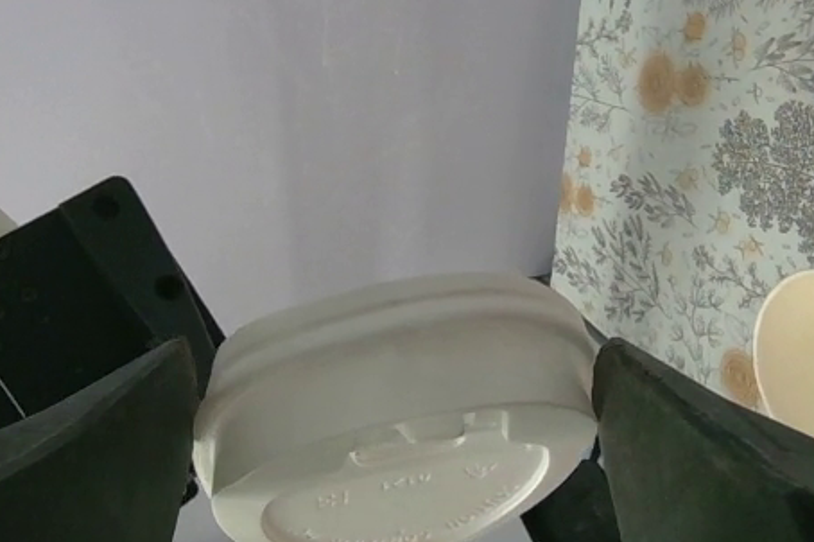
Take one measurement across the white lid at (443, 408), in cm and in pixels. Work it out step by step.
Real size ≈ 7.2 cm
Edge pixels: (200, 475), (591, 368)
Size in pixels = √((591 - 200)² + (475 - 368)²) = 405 px
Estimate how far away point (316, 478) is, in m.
0.134
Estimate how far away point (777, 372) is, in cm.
34.8
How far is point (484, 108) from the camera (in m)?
0.724
